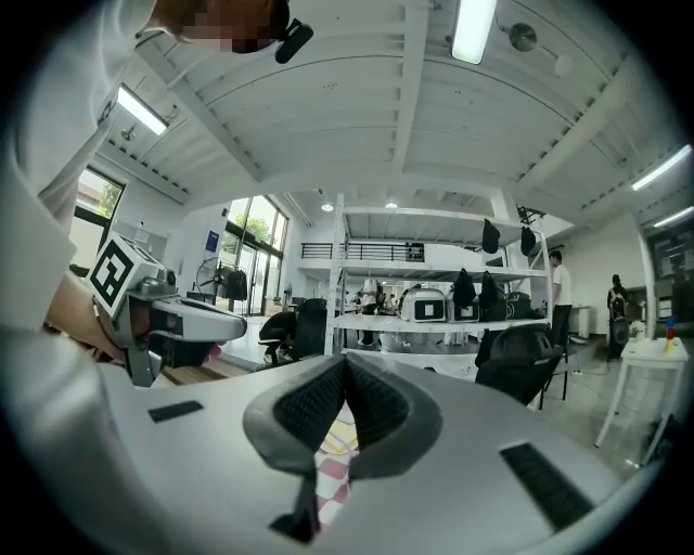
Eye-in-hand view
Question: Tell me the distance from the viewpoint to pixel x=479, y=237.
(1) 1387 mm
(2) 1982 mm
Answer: (1) 1387 mm

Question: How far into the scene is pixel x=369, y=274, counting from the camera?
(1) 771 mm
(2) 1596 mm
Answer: (2) 1596 mm

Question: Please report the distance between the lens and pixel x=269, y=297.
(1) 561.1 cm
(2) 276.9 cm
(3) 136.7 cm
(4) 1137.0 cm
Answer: (1) 561.1 cm

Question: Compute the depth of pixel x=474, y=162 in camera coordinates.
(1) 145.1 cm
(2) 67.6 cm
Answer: (1) 145.1 cm

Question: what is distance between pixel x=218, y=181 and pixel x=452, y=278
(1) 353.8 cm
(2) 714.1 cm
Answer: (1) 353.8 cm

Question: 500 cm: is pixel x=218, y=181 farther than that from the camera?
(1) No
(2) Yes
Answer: (1) No

